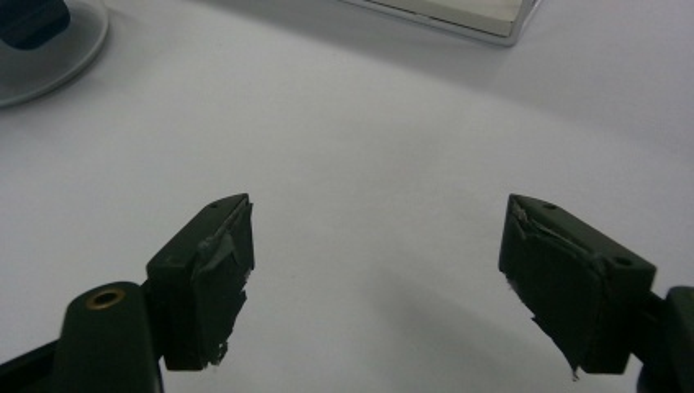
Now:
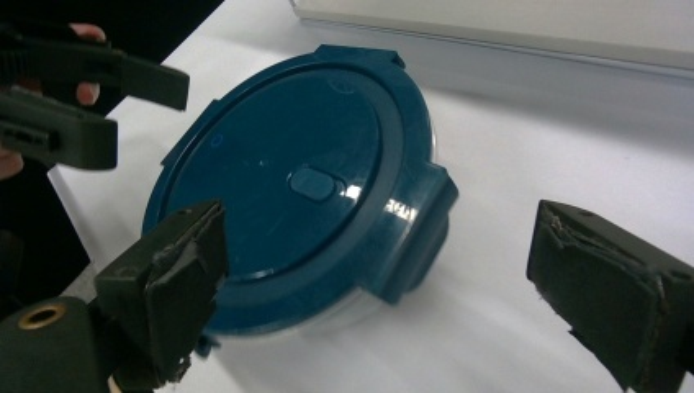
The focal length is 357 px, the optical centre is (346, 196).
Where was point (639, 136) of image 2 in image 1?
[347, 44]
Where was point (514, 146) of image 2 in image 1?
[267, 47]
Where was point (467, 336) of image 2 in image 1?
[194, 171]
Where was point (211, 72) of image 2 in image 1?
out of view
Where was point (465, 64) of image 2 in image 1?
out of view
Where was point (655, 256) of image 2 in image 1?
on the gripper
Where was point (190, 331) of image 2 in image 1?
on the gripper
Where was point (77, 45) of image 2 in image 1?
out of view
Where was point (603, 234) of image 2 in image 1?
on the gripper
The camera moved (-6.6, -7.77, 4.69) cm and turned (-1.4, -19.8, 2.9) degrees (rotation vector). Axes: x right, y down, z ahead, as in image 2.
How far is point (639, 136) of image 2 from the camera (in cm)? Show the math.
Match in image 1: (347, 44)
Lens distortion: small
Corrected for the turn = (347, 44) rotated by (1.4, 19.8, -2.9) degrees = (468, 21)
Shift in x = 468 − 639 = -171 px
Pixels from centre = 468 − 346 = 122 px
Depth = (focal length × move right − pixels from centre × move ahead) ÷ shift = (357 × (-6.6) − 122 × 4.69) ÷ (-171) = (-2356.2 − 572.18) ÷ (-171) = -2928.38 ÷ (-171) = 17.1 cm
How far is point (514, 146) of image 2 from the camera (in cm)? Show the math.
Match in image 1: (267, 47)
Lens distortion: small
Corrected for the turn = (267, 47) rotated by (1.4, 19.8, -2.9) degrees = (384, 41)
Shift in x = 384 − 514 = -130 px
Pixels from centre = 384 − 346 = 38 px
Depth = (focal length × move right − pixels from centre × move ahead) ÷ shift = (357 × (-6.6) − 38 × 4.69) ÷ (-130) = (-2356.2 − 178.22) ÷ (-130) = -2534.42 ÷ (-130) = 19.5 cm
